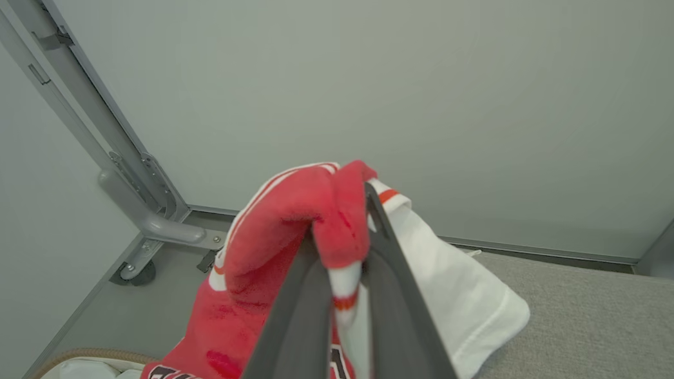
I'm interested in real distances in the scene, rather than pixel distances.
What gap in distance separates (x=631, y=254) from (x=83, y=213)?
0.953m

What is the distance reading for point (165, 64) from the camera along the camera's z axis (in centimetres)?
50.7

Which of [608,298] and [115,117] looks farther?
[115,117]

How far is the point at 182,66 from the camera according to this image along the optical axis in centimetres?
49.9

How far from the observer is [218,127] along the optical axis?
1.877 feet

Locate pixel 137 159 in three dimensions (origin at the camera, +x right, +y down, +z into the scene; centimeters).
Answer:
(-41.2, -6.2, 64.5)

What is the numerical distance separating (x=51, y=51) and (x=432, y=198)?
0.674 m

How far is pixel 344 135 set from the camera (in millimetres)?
503

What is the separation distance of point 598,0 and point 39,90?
0.760 m

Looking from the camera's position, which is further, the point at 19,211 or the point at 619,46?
the point at 19,211

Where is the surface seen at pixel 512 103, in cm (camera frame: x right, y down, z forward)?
(22.4, -11.0, 39.0)

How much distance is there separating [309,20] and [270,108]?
161 millimetres

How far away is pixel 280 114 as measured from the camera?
0.510 meters

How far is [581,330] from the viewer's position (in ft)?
0.651

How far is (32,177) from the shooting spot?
19.14 inches

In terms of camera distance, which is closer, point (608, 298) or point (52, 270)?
point (608, 298)

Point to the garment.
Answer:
(289, 224)

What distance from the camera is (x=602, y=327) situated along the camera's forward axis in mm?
198
